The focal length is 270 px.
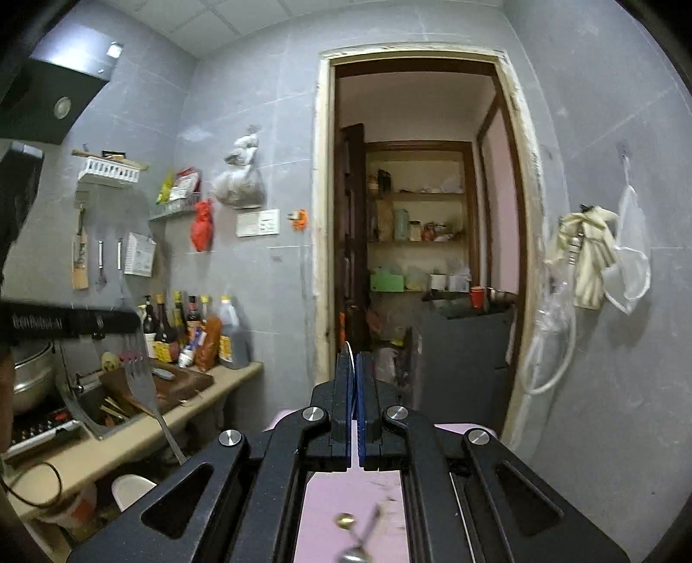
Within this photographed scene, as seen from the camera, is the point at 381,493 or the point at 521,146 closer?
the point at 381,493

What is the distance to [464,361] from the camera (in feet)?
3.652

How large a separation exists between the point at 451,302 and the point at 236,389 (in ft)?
4.423

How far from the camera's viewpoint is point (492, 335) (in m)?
1.087

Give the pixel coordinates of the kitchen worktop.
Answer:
[130,442]

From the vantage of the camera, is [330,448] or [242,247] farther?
[242,247]

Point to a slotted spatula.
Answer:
(141, 381)

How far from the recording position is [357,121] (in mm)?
1911

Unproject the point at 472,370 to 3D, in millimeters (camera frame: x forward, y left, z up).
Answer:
(1111, -584, -367)

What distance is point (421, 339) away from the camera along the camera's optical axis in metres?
1.175

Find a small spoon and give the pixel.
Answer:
[353,529]

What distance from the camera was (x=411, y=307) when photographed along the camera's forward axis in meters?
2.008

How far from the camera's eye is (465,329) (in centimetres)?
110.3

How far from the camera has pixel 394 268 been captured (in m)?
2.113

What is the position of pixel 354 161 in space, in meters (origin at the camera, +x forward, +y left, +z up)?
(1.586, -0.046, 0.849)

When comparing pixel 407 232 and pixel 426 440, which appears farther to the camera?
pixel 407 232

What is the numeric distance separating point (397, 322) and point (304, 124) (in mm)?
1547

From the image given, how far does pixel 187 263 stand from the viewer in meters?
0.970

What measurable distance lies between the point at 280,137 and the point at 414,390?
1.386 m

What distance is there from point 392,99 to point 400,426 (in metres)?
2.195

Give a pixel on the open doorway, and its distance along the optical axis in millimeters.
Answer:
(415, 217), 2045 millimeters
